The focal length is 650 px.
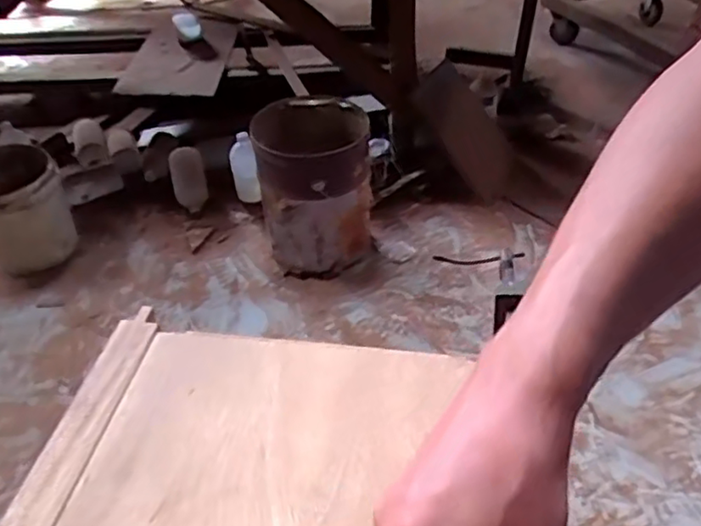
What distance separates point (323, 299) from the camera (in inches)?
62.18

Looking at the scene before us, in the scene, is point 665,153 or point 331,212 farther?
point 331,212

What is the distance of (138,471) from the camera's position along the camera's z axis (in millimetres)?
444

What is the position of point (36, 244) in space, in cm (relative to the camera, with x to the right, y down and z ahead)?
(-77.9, -4.5, 160.9)

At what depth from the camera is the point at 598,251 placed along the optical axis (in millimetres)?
293

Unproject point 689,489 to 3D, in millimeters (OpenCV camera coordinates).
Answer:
(635, 425, 1213)

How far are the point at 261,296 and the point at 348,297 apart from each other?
0.694 ft

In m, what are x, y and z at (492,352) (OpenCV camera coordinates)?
(0.065, 0.041, 0.295)

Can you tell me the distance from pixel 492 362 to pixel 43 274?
4.938 ft

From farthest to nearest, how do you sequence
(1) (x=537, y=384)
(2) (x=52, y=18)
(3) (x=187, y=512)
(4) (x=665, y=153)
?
1. (2) (x=52, y=18)
2. (3) (x=187, y=512)
3. (4) (x=665, y=153)
4. (1) (x=537, y=384)

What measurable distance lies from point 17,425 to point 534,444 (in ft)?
4.47

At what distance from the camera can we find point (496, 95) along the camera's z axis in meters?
2.10

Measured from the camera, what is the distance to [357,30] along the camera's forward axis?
2.08 meters

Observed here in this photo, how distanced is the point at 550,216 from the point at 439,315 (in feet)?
1.91

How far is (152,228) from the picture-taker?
1.69 m

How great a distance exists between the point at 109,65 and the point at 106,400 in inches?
71.58

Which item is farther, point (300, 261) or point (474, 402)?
point (300, 261)

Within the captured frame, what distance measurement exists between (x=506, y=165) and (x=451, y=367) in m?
1.56

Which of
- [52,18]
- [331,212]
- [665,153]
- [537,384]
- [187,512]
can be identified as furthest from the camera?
[52,18]

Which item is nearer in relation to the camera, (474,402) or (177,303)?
(474,402)

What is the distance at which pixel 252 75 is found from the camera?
77.19 inches

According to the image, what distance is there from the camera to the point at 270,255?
1.69 meters

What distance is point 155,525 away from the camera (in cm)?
42.0
